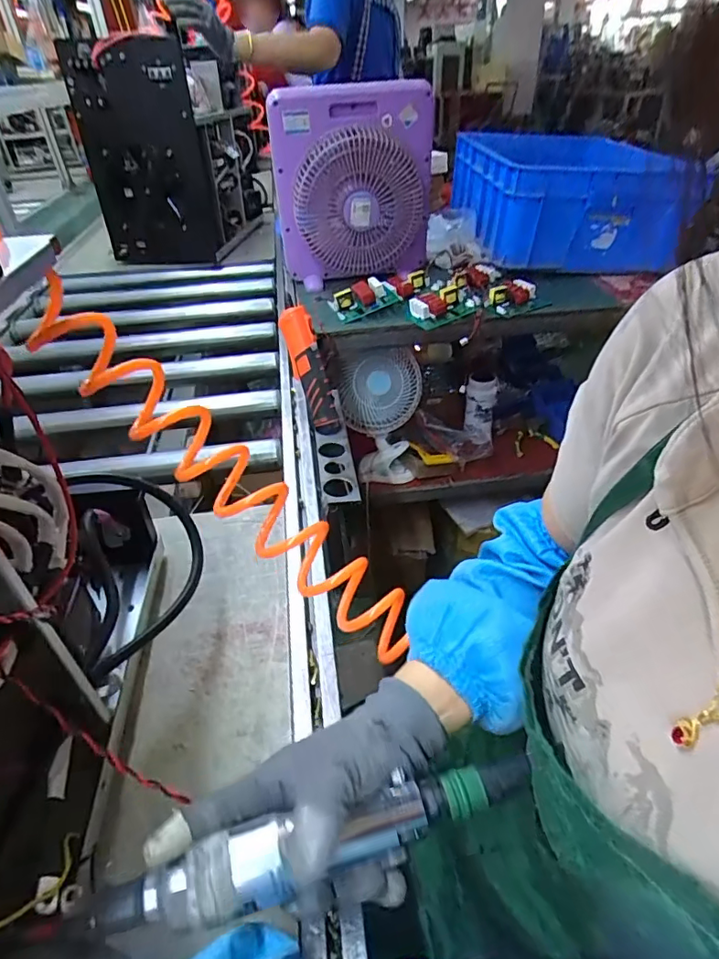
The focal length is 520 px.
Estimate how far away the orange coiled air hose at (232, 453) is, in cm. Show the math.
Edges: (45, 315), (405, 641)
Real size ≈ 39.8 cm
Size in pixels = √((405 - 45)² + (641 - 315)²) = 486 px
Distance = focal length · real size / size in pixels = 520 · 39.8 / 486 = 42.6 cm
